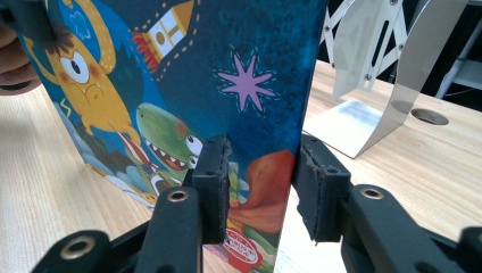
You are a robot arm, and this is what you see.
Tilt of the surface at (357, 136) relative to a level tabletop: 0 deg
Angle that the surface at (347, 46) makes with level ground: 90 deg
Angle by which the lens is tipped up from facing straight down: 55 deg
